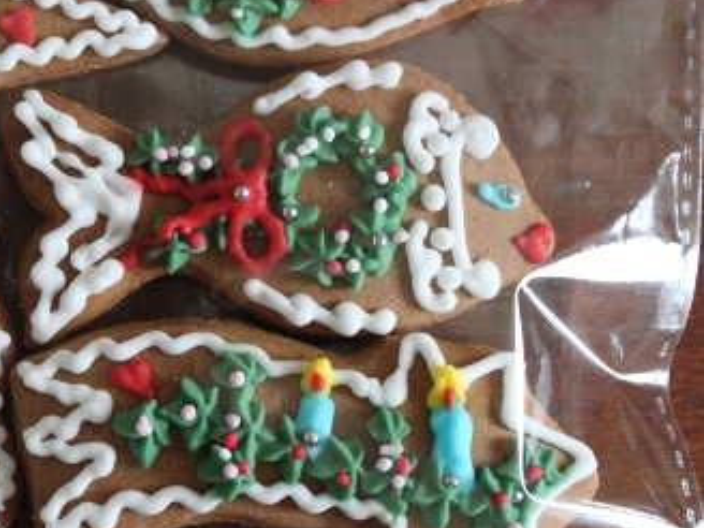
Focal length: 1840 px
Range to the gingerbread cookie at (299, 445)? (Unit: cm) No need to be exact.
33 cm.
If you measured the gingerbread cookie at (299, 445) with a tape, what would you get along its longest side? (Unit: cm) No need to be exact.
10 cm.
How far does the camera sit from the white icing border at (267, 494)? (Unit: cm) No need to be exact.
33 cm.
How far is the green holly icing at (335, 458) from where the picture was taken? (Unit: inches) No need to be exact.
13 in.
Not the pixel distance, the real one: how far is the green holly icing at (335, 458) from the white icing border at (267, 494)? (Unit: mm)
14 mm.
